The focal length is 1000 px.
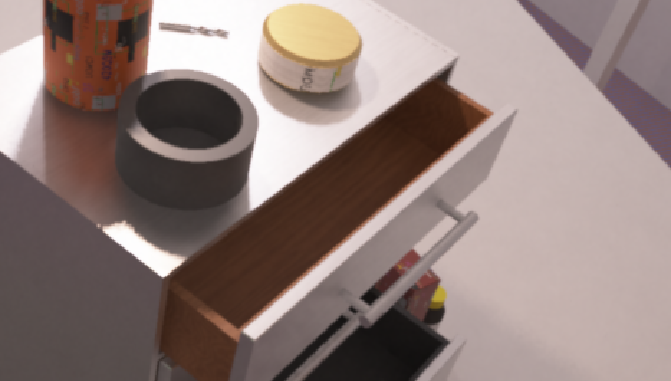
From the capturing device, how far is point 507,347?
1.332 metres

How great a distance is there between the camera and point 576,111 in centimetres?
174.9

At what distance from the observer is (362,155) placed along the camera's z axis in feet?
3.056

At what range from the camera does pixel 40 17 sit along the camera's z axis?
1615mm

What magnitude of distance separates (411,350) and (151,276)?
51.5 centimetres

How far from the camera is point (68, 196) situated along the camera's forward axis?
690mm

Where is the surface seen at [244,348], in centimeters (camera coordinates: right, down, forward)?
(-6.0, 10.5, 65.9)

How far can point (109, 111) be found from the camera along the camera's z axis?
0.761m

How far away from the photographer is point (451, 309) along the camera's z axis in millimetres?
1358

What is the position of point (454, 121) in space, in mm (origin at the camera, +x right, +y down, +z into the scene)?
(110, -64, 927)

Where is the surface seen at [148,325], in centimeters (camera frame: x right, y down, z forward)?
(-13.2, 9.6, 70.0)

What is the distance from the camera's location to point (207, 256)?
0.804m

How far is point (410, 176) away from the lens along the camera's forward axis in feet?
3.037
